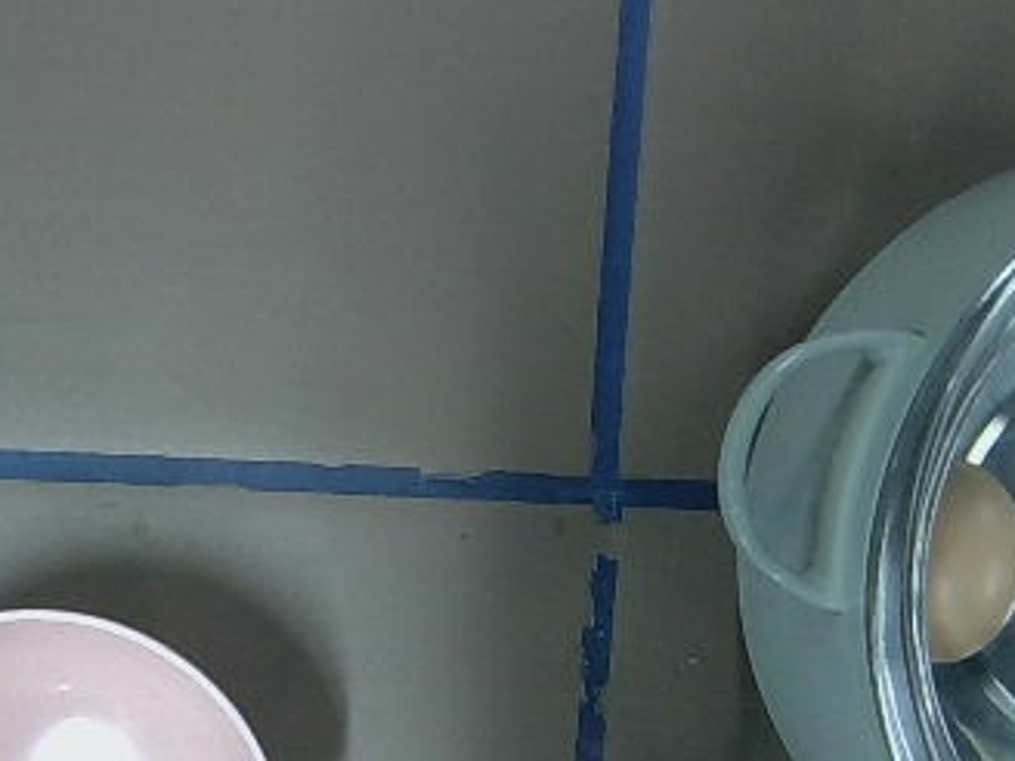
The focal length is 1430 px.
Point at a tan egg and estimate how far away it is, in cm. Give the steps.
Pixel: (976, 573)
Endpoints: (969, 654), (986, 472)
Span in pixels = sqrt((986 - 969)^2 + (654 - 472)^2) = 183 px
Actual span ≈ 5.3 cm
Distance from the camera = focal length * actual span / span in pixels = 1430 * 5.3 / 183 = 41.4 cm
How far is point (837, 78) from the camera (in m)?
0.465
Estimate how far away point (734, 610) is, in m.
0.489
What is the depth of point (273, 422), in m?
0.485
